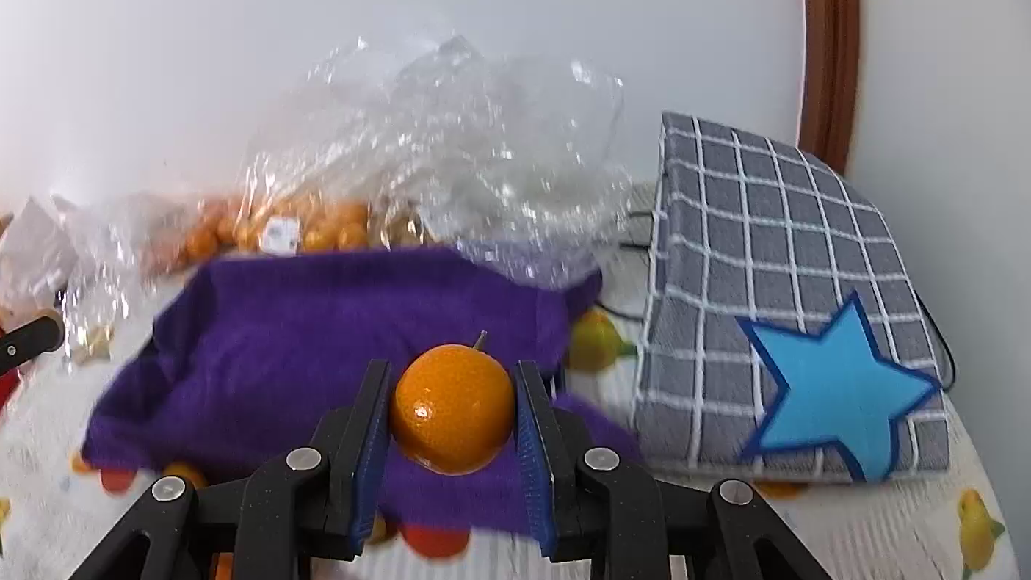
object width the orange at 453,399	3 cm
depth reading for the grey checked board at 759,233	30 cm
